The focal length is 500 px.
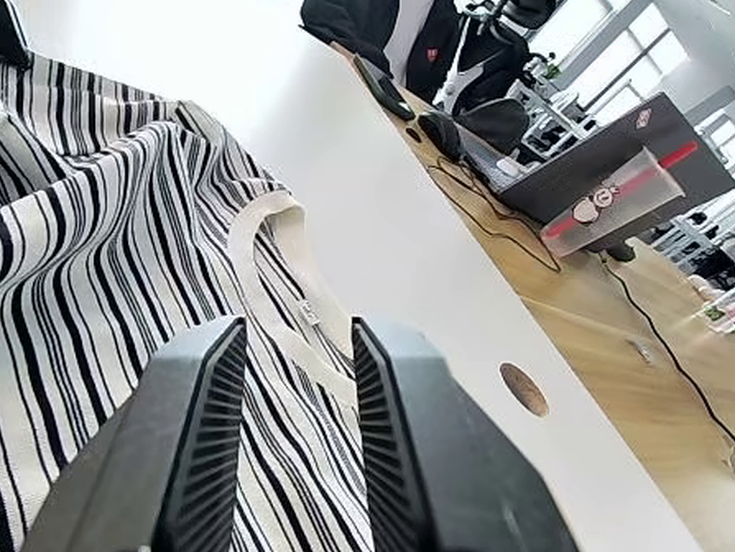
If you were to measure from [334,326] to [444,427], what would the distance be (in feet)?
0.737

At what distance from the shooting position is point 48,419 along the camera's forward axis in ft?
0.481

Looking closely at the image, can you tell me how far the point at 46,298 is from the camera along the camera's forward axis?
17.0cm

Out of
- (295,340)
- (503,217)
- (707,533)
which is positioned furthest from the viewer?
(503,217)

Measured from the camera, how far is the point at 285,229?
1.078ft

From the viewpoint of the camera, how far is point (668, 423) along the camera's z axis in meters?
0.534

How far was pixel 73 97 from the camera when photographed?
10.82 inches

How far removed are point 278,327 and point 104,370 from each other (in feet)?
0.322

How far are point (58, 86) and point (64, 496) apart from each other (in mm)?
294

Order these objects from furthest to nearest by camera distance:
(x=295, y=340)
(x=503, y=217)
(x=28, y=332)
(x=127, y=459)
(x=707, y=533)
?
(x=503, y=217) → (x=707, y=533) → (x=295, y=340) → (x=28, y=332) → (x=127, y=459)

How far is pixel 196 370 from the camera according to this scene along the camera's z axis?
0.236ft

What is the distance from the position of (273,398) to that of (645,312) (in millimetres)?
779

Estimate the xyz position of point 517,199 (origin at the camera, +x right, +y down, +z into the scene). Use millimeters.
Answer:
(231, -119, 826)

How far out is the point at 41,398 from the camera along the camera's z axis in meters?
0.149

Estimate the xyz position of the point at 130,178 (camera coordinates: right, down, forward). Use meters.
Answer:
(-0.106, -0.044, 0.215)

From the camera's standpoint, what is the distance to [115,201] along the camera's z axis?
205 millimetres

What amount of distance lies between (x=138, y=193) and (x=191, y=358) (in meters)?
0.181

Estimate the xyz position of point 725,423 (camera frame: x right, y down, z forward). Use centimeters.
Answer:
(44.0, 18.4, 66.9)

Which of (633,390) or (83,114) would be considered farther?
(633,390)

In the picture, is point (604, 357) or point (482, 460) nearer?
point (482, 460)

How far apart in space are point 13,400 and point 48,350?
22 mm

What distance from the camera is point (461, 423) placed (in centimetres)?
6.6

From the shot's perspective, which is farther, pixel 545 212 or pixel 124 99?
pixel 545 212
